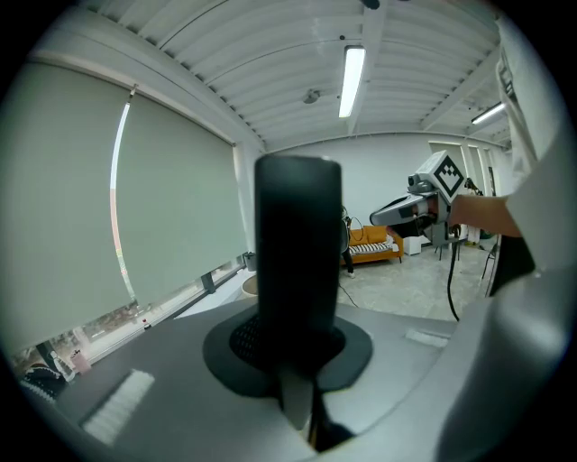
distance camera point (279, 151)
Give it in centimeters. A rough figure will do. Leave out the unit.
305
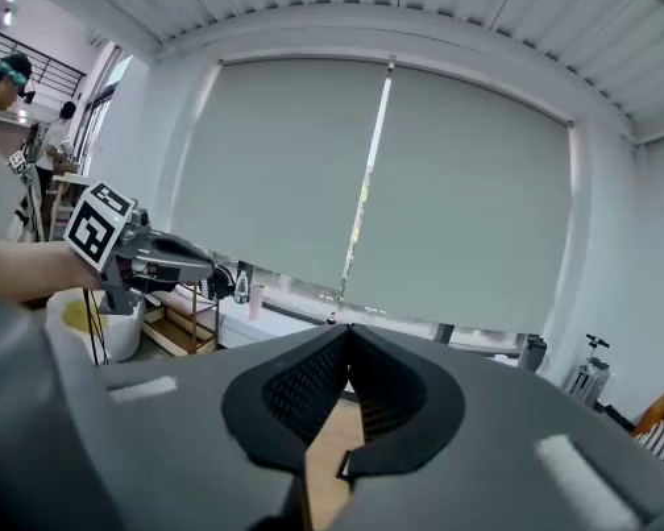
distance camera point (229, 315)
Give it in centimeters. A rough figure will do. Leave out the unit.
144
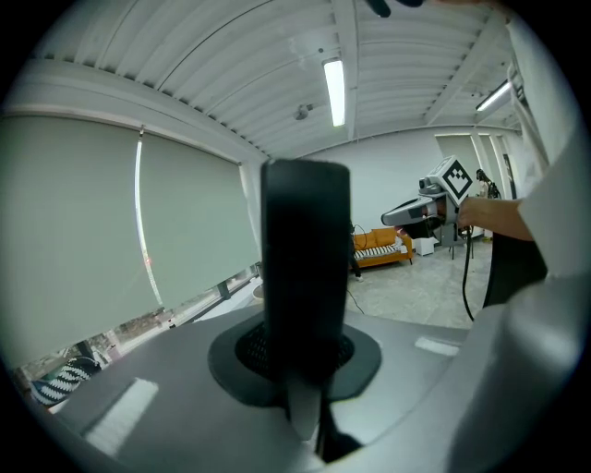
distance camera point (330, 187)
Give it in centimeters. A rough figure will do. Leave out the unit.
7
